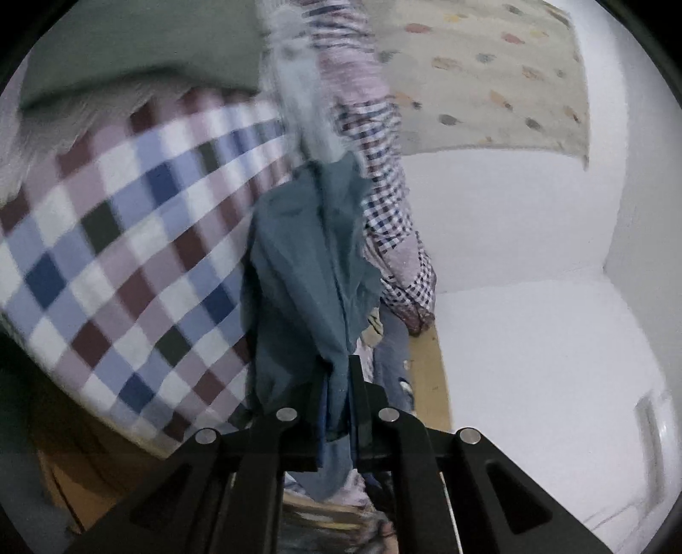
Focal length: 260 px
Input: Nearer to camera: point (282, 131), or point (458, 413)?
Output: Point (282, 131).
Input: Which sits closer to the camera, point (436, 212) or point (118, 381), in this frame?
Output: Point (118, 381).
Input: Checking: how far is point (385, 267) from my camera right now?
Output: 1.21 m.
